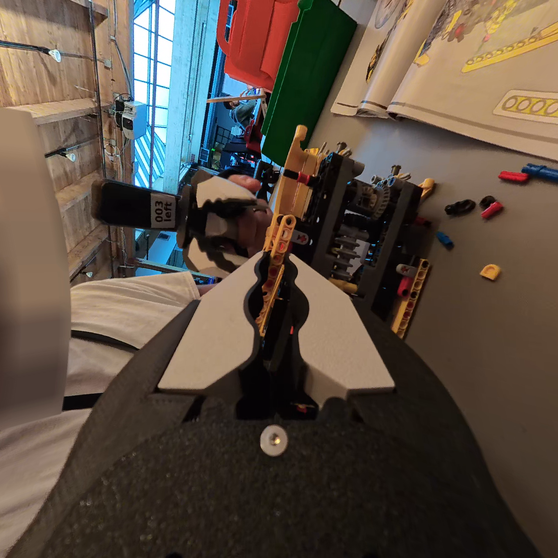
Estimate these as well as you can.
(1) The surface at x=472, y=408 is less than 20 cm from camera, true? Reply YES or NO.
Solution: YES
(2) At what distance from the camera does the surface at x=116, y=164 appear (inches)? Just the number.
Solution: 178.9
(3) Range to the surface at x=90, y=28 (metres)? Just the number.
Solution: 3.569
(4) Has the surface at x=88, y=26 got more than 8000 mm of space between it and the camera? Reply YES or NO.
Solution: NO
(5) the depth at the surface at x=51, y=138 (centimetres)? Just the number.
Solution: 340.4
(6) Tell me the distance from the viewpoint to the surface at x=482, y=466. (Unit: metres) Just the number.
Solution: 0.049
